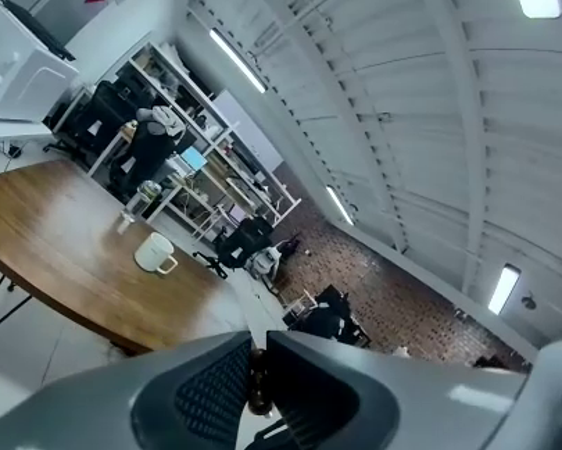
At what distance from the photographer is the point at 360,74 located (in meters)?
2.374

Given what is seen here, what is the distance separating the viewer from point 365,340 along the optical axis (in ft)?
11.724

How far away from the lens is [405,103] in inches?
87.33

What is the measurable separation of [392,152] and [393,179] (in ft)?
1.934

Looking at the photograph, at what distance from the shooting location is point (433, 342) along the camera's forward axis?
10.219 ft

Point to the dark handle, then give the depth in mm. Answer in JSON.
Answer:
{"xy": [257, 385], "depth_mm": 95}

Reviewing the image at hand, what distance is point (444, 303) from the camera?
339.7 centimetres

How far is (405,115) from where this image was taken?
2359 millimetres

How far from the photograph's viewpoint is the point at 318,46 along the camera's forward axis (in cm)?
243.3

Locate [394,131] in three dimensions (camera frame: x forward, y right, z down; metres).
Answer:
(2.683, 1.611, -1.314)

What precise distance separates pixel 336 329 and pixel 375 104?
10.472 feet

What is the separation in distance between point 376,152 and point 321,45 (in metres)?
1.817

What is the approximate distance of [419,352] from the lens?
3.132 m

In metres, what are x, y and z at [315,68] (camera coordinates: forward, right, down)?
(2.544, 0.521, -2.155)

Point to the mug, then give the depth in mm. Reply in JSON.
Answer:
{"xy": [153, 250], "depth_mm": 547}
